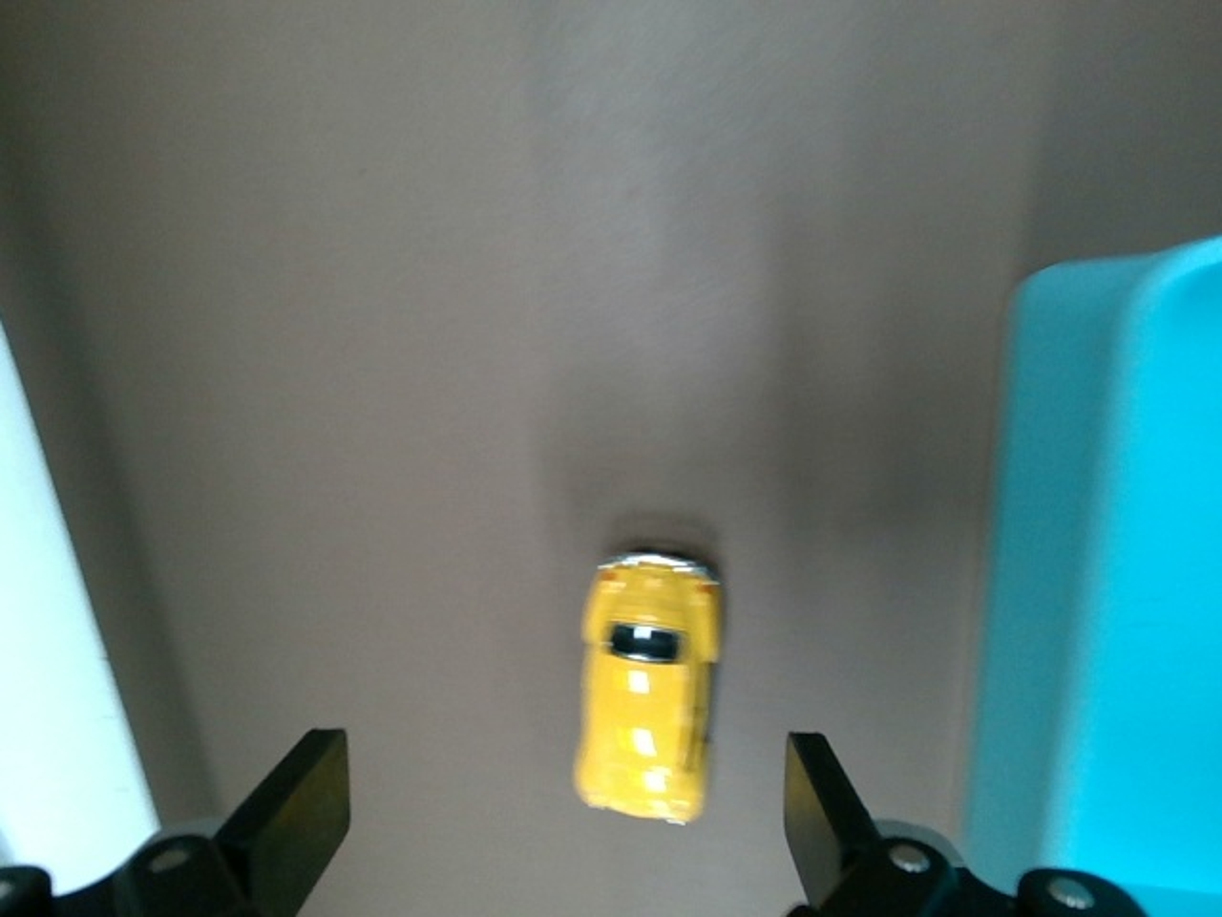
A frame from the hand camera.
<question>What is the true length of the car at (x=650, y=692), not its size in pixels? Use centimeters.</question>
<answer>9.8 cm.</answer>
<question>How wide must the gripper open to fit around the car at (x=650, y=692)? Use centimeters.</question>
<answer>4.5 cm.</answer>
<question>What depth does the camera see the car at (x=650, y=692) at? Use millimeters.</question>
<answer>251 mm.</answer>
